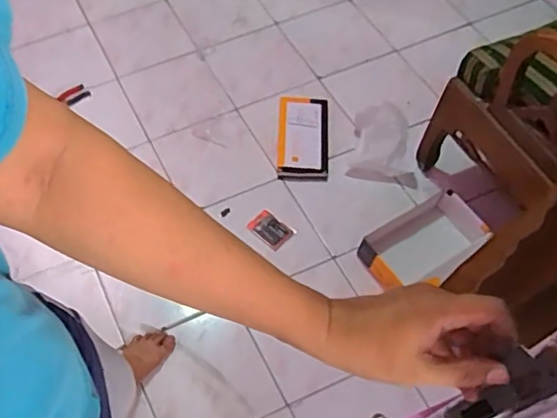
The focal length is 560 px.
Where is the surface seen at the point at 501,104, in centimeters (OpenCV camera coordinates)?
(48.7, -22.7, 135.1)

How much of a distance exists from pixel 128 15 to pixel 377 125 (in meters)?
1.001

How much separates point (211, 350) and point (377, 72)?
3.549ft

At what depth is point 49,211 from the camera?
35.9cm

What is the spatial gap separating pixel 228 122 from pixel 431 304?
1.447m

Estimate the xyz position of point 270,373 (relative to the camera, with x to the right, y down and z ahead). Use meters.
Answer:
(-0.024, 0.403, 1.338)

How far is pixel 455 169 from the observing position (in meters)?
1.652

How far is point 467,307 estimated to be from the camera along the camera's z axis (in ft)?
1.300

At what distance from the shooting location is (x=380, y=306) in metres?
0.409

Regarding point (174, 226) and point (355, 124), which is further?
point (355, 124)

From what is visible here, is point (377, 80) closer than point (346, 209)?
No

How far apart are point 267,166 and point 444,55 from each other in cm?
73.0

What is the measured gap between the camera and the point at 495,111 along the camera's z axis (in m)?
1.371

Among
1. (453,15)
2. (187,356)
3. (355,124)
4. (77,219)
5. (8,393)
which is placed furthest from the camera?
(453,15)

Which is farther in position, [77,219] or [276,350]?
[276,350]

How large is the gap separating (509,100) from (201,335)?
0.894 metres

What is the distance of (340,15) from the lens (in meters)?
2.064

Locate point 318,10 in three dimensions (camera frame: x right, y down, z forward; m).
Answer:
(0.126, -0.698, 2.082)

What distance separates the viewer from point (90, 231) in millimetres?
368

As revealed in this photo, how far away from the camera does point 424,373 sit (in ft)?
1.329

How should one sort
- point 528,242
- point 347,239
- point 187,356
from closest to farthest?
point 528,242 < point 187,356 < point 347,239

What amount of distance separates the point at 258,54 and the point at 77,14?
69.5 centimetres

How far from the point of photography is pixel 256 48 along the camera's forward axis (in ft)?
6.581
